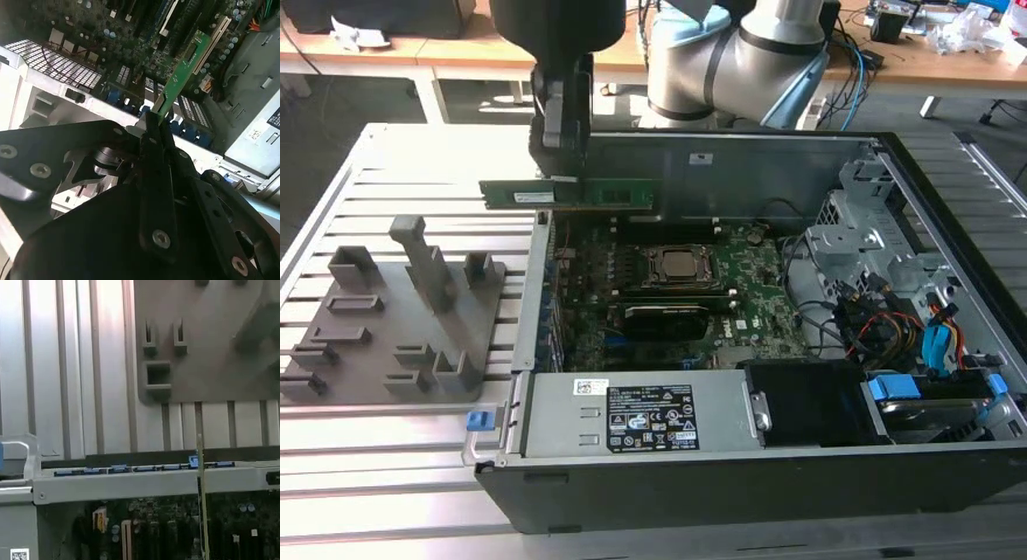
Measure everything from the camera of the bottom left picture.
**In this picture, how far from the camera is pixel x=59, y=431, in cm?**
approx. 41.7 centimetres

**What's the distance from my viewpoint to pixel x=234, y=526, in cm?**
approx. 36.8 centimetres

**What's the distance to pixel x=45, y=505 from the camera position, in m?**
approx. 0.260 metres

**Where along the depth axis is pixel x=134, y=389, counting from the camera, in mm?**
approx. 414 millimetres

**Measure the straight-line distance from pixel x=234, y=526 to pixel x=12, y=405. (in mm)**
approx. 296 millimetres

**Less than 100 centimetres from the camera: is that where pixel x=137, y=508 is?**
yes

